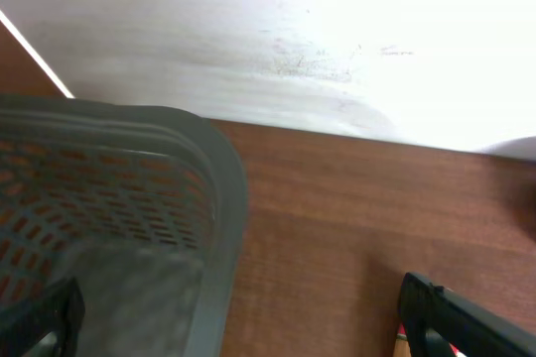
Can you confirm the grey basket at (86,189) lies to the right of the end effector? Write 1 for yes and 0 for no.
0

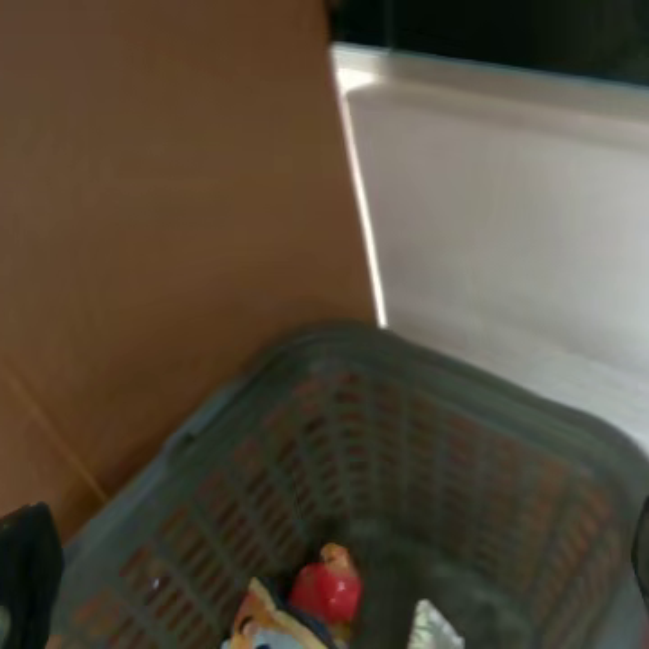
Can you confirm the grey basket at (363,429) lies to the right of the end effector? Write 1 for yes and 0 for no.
1

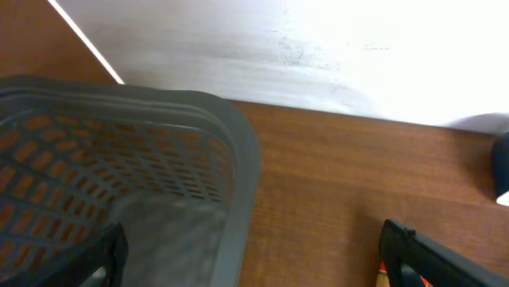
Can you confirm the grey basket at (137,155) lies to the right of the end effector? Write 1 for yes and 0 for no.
0

